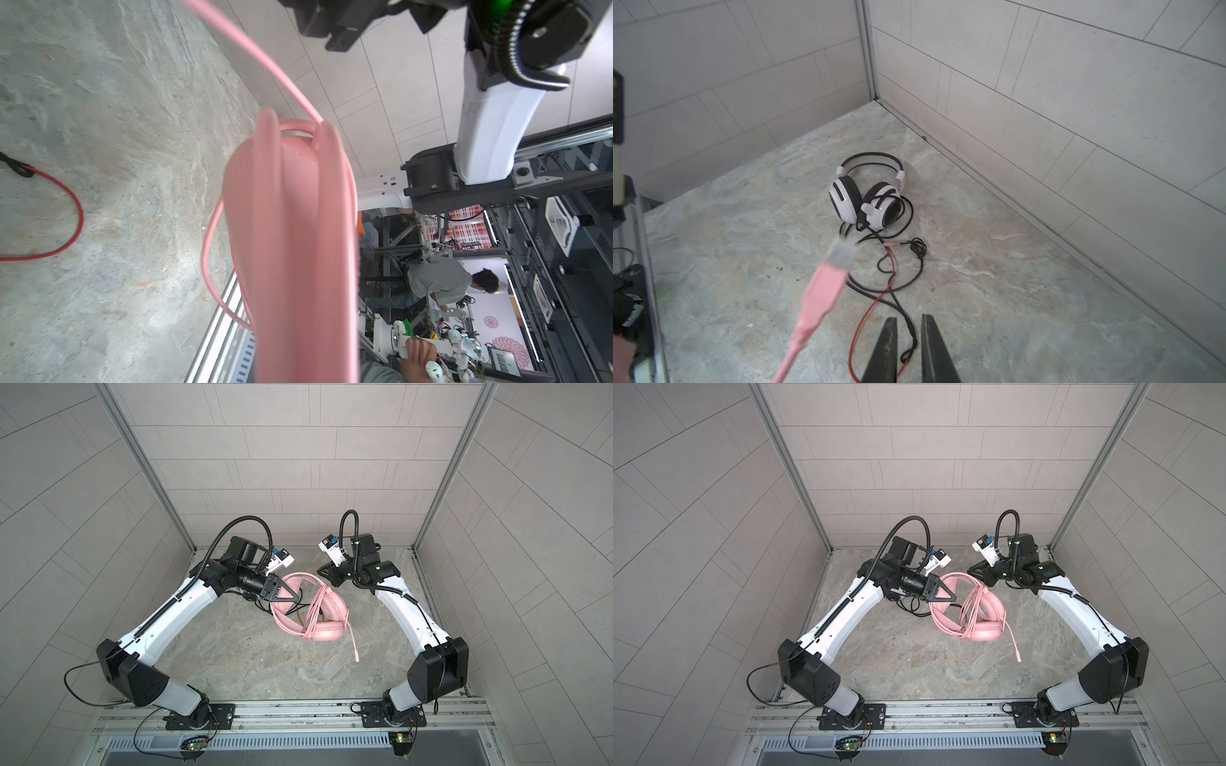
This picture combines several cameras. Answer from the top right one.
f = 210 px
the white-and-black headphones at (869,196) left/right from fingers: 8 centimetres to the left.
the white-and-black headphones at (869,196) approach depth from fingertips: 34 centimetres.
